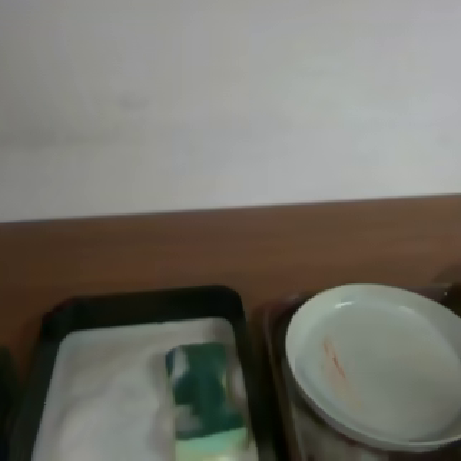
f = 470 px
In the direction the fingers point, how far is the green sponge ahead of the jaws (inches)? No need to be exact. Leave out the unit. 6
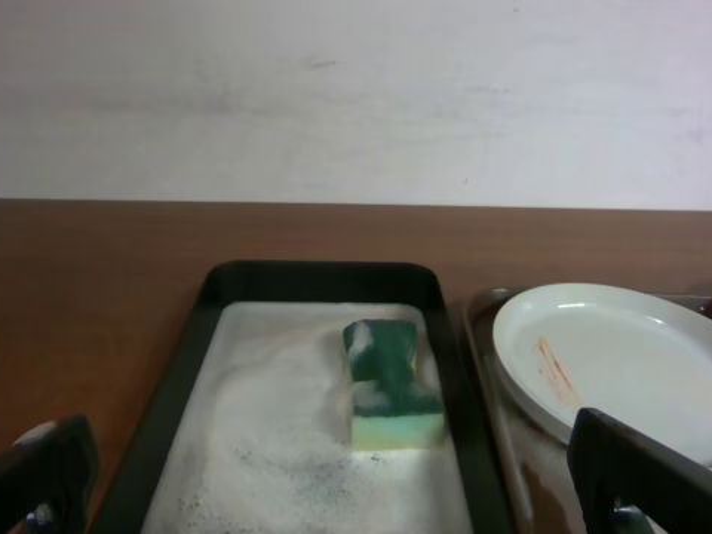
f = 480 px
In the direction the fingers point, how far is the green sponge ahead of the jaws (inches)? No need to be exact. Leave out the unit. 6
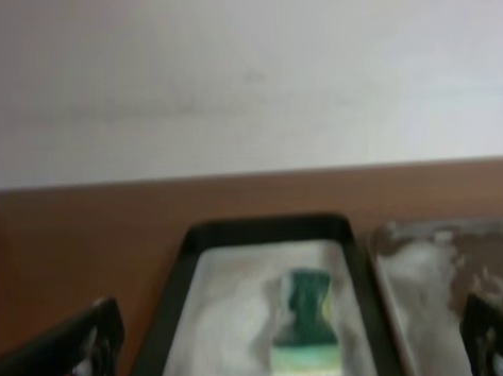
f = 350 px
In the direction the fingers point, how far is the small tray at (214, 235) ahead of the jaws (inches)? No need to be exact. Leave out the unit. 11
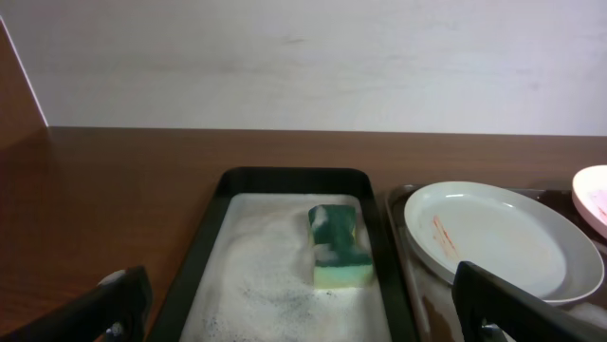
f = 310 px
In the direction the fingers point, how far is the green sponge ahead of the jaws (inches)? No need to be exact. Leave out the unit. 6
